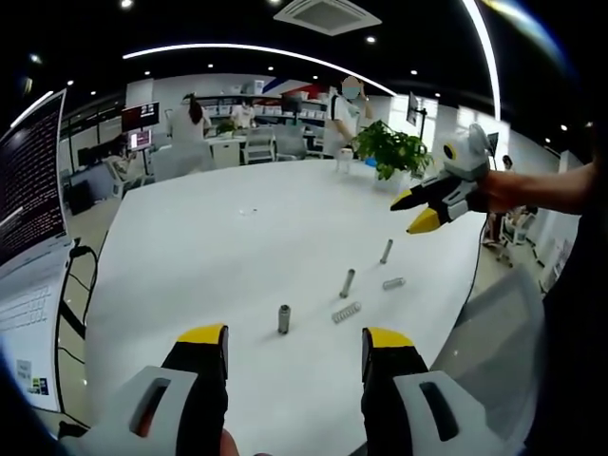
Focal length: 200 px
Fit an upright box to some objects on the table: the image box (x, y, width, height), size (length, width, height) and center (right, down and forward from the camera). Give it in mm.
1. metal cylinder: [277, 305, 14, 29], [14, 12, 54], [-27, 129, 253] mm

